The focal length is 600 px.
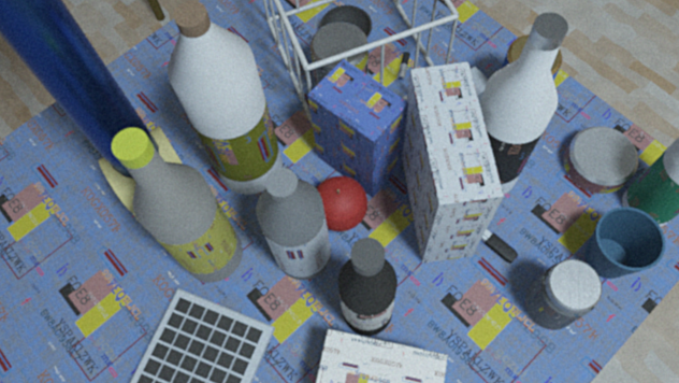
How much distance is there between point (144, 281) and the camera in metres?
0.764

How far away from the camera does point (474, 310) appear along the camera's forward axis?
2.406ft

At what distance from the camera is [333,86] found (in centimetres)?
67.9

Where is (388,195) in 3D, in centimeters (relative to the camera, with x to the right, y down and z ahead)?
(6.5, 0.5, 79.7)

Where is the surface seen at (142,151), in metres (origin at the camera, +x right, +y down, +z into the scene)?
(-0.162, -0.033, 0.495)

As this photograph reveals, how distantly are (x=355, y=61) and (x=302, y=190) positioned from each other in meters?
0.231

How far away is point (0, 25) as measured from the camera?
1.460ft

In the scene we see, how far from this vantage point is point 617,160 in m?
0.764

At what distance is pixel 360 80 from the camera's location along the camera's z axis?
0.681m

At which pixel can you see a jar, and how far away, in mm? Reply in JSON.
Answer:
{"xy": [563, 294], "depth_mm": 635}

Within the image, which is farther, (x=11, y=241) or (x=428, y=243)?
(x=11, y=241)

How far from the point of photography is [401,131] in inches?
28.09

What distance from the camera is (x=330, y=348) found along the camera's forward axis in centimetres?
64.7

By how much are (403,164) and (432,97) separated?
195 millimetres

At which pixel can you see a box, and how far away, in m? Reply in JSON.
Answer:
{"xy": [448, 162], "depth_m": 0.595}

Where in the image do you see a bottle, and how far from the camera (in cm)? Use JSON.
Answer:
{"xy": [224, 99], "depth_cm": 59.4}

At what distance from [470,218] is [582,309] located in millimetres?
149

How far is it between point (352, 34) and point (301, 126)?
0.151 m
